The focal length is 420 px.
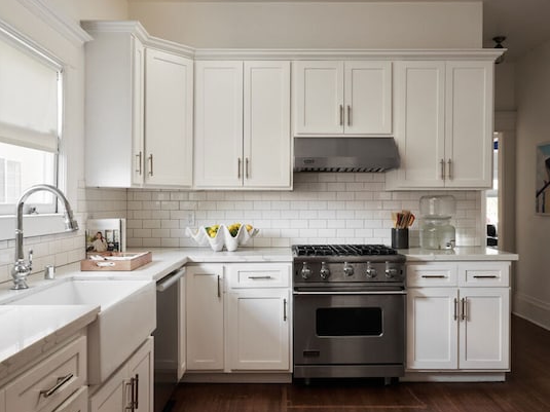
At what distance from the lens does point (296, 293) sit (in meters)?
2.84

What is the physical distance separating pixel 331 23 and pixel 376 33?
39cm

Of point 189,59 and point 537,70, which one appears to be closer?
point 189,59

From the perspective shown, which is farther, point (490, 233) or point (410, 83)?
point (490, 233)

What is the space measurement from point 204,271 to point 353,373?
123 cm

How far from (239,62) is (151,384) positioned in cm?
229

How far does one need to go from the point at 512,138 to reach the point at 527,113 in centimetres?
34

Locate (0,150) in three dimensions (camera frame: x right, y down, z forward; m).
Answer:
(-1.34, -0.27, 2.07)

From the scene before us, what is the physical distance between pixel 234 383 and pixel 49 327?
2034 millimetres

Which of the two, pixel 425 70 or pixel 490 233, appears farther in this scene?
pixel 490 233

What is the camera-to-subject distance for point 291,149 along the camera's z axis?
10.5 feet

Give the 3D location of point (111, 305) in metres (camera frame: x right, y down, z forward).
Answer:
(-0.60, 0.37, 1.55)

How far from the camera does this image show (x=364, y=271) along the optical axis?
2856mm

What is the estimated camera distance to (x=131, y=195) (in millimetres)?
3555

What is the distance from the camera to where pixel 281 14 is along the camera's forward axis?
11.7 feet

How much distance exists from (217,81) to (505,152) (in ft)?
11.9

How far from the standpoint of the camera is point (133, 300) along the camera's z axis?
175 cm

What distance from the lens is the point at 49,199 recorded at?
2.52m

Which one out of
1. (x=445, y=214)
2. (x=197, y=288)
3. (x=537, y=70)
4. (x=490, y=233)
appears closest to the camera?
(x=197, y=288)

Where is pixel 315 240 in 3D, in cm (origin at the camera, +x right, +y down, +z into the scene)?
(34, 30, 355)

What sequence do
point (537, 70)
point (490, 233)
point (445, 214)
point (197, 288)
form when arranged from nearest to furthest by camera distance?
1. point (197, 288)
2. point (445, 214)
3. point (537, 70)
4. point (490, 233)

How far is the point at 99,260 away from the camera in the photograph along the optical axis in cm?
234

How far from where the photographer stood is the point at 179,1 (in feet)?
11.6
